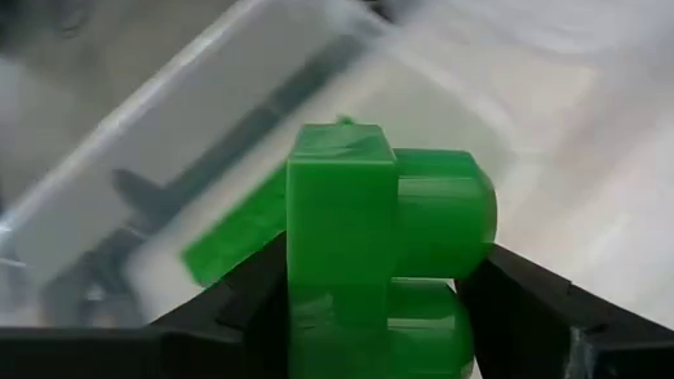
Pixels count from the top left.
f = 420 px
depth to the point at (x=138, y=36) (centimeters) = 180.3
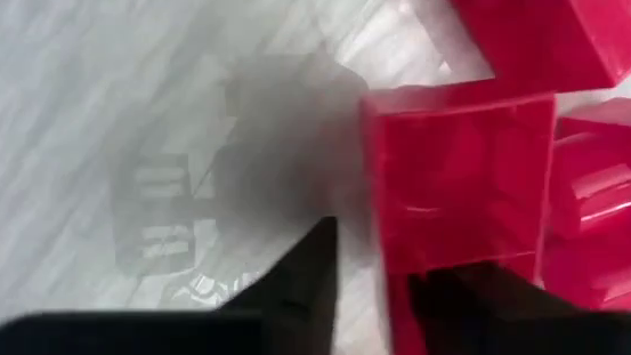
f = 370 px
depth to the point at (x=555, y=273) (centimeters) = 10.5
